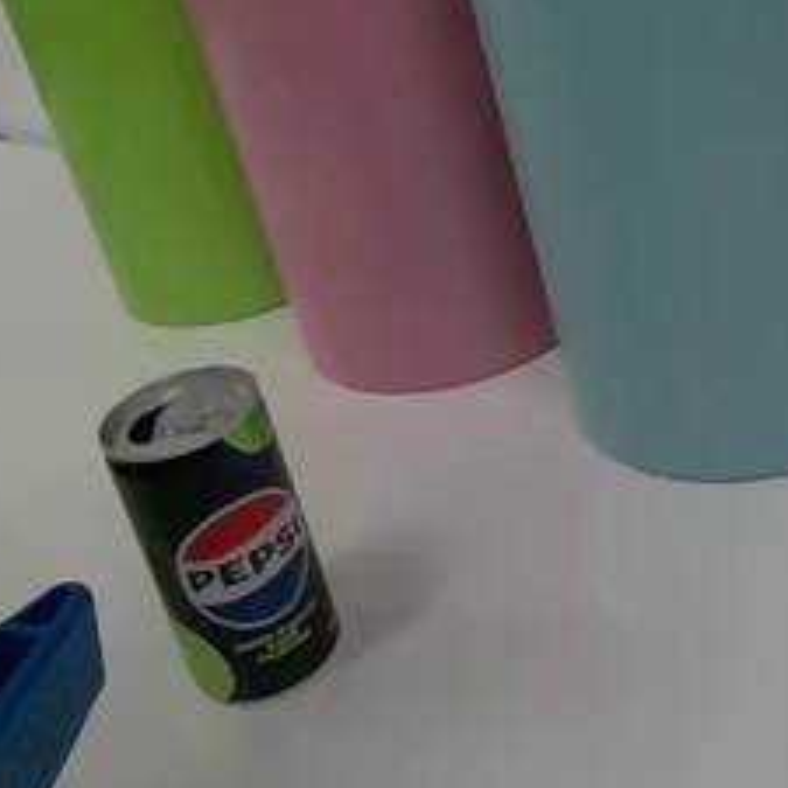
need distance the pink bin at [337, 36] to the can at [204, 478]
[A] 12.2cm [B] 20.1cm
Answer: [B]
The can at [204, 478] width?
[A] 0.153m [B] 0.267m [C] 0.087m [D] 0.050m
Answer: [D]
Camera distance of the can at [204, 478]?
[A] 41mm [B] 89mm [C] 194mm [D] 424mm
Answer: [D]
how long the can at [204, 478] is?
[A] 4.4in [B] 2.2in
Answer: [A]
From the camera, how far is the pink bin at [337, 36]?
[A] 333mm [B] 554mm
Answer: [B]
